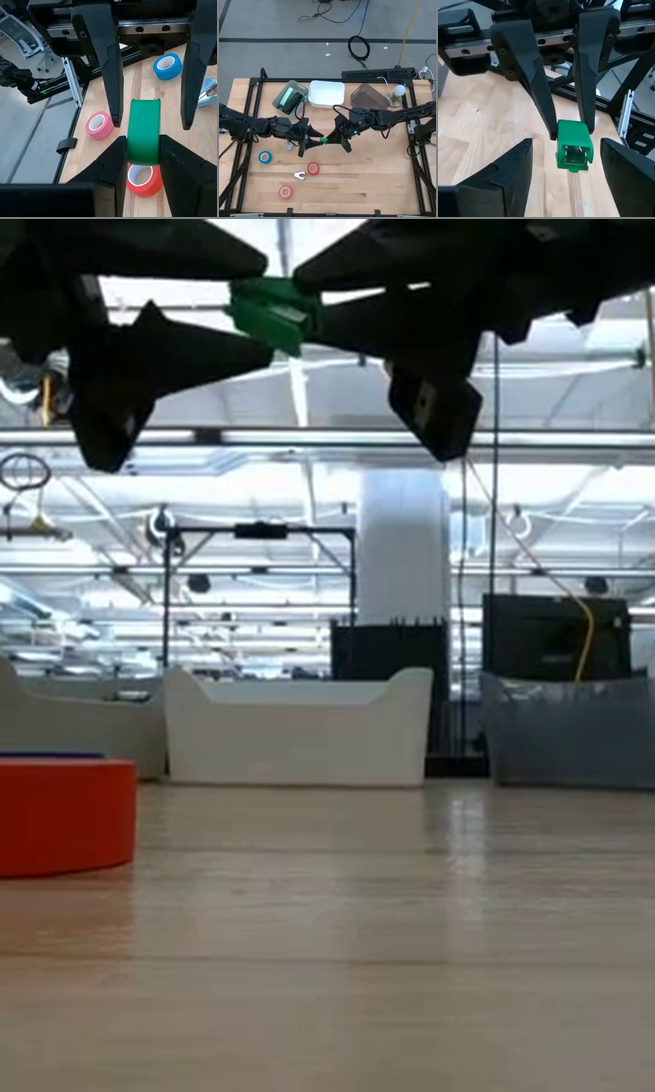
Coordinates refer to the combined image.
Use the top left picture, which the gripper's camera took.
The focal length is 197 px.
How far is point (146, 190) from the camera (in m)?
0.283
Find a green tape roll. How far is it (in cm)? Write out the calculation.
Position in the image: (143, 134)
Opposite edges: (142, 164), (144, 99)
Apparent span = sqrt((144 - 142)^2 + (164 - 99)^2) = 65 px
True span: about 3.7 cm
Distance from the camera = focal length * true span / apparent span = 197 * 3.7 / 65 = 11.2 cm
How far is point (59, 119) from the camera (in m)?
2.181
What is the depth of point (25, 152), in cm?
210.7
